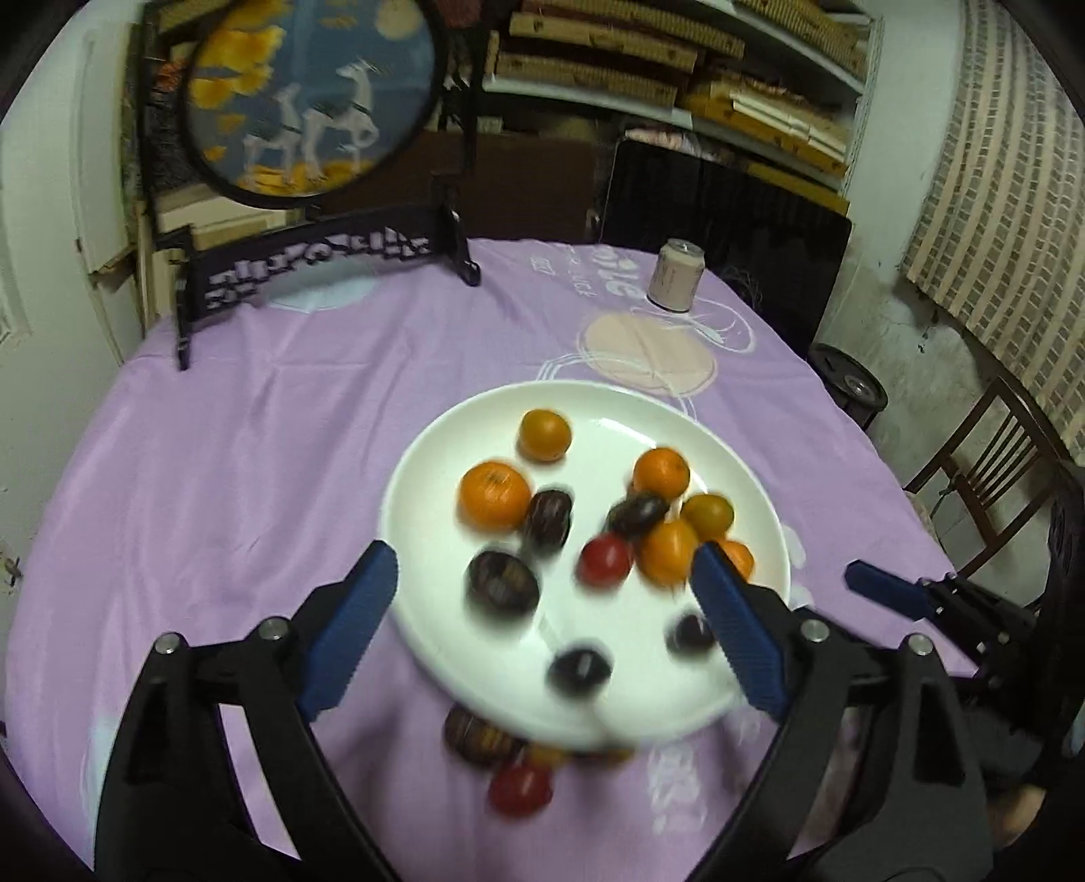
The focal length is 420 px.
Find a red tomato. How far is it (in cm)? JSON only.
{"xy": [604, 564], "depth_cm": 22.2}
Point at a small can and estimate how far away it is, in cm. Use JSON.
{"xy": [679, 267], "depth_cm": 49.8}
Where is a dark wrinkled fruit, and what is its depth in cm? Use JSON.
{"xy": [502, 583], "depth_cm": 19.6}
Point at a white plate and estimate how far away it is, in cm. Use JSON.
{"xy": [657, 696], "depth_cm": 18.7}
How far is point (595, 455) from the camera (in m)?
0.311
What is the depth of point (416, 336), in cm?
39.9
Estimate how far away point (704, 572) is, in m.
0.105
